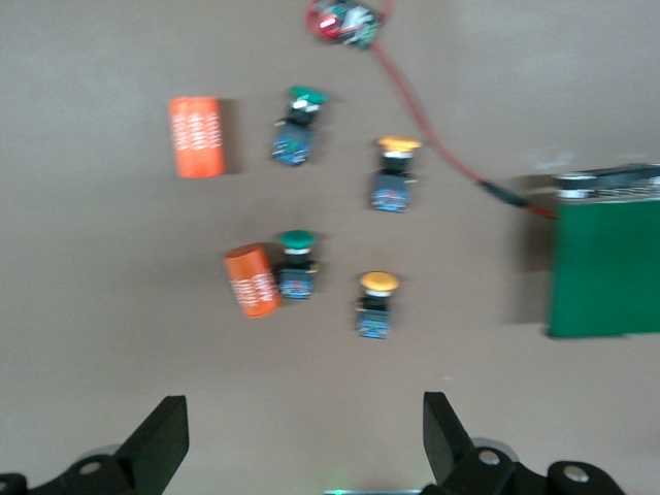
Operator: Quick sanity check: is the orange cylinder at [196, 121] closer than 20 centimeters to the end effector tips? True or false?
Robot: False
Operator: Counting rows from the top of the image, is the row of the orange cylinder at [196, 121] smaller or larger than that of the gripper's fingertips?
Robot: Smaller
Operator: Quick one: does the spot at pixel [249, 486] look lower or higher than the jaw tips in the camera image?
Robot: Lower
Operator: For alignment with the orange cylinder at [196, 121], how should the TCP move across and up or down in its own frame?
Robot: 13.1 centimeters left, 17.4 centimeters up
